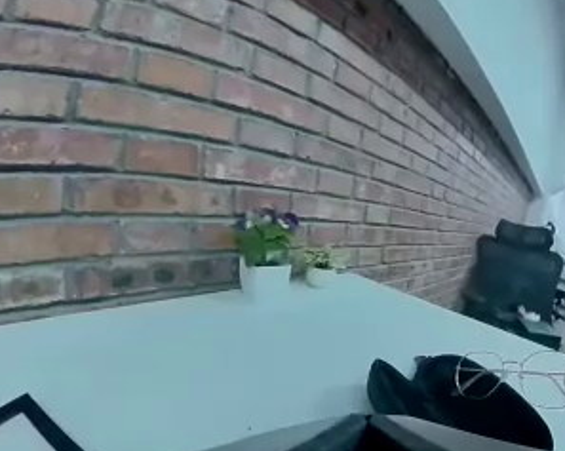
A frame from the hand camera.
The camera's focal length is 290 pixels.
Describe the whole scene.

A white table stands against a brick wall, with two small potted plants near the wall. A pair of thin-framed glasses and a dark object are at the right of the table's near side. A dark office chair is in the background on the right.

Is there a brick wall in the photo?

Yes, a brick wall runs behind the table.

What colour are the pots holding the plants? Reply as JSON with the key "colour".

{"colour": "white"}

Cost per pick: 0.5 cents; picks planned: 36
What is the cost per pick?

0.5 cents

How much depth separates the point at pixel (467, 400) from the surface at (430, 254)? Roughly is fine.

It's 837 mm farther away.

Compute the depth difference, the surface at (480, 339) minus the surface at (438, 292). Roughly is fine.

Around -801 mm, I think.

